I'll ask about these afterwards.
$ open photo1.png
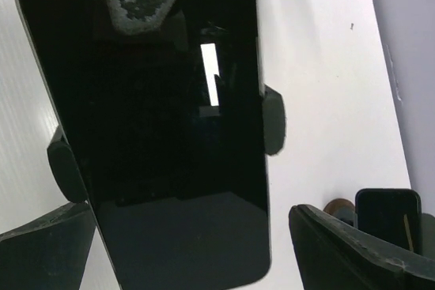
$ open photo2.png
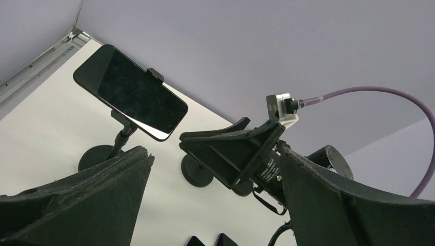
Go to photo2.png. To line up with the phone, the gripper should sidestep left.
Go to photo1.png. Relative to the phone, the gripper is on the left.
